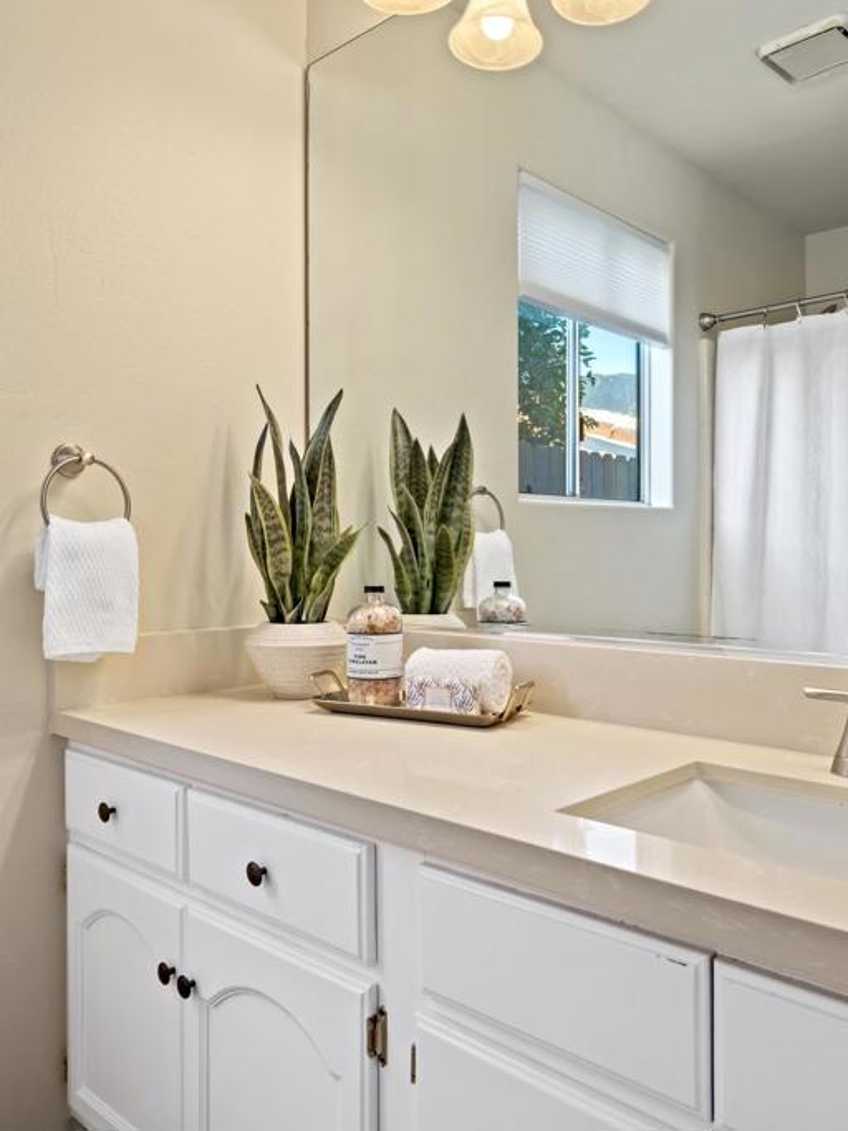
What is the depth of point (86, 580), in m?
1.47
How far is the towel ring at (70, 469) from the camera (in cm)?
150.7
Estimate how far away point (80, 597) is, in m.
1.47
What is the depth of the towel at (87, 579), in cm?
150.2
